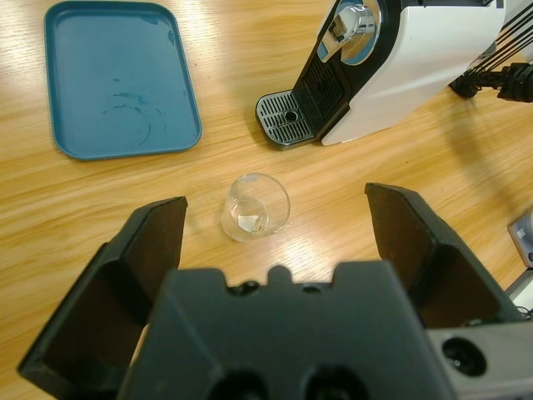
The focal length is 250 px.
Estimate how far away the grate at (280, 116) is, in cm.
37.7
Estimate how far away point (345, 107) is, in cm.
31.4
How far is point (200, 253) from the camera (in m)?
0.316
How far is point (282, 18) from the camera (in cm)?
44.6
